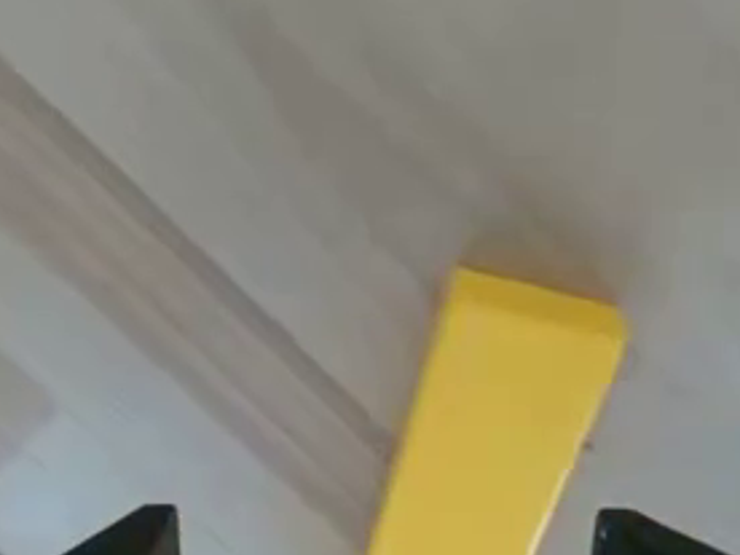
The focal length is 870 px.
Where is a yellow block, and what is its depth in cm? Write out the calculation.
Pixel: (486, 491)
Edges: (389, 469), (551, 517)
Apparent span = √((551 - 389)² + (517 - 469)²) = 169 px
Real span ≈ 2.9 cm
Distance = focal length × real span / apparent span = 870 × 2.9 / 169 = 14.9 cm
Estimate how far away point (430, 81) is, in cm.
12.9
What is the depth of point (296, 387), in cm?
15.9
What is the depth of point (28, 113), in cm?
14.5
